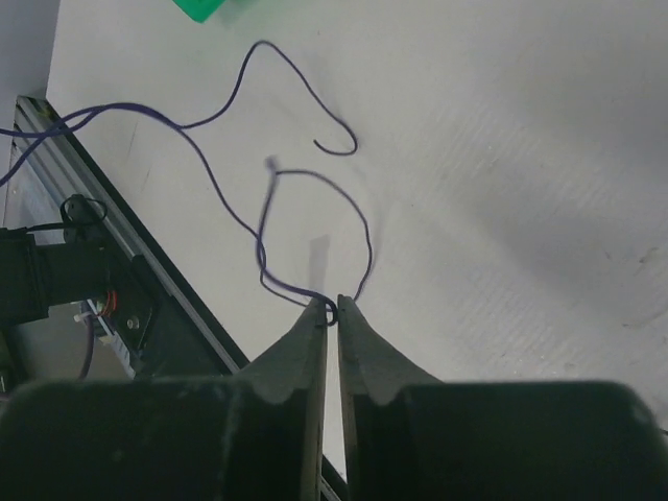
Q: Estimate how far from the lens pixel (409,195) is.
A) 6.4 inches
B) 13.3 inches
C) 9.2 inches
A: C) 9.2 inches
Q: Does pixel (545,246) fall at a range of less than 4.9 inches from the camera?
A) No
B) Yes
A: A) No
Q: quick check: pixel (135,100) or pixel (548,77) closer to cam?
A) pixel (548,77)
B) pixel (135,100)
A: A) pixel (548,77)
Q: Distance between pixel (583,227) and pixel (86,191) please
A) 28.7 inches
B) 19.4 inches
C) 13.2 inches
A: B) 19.4 inches
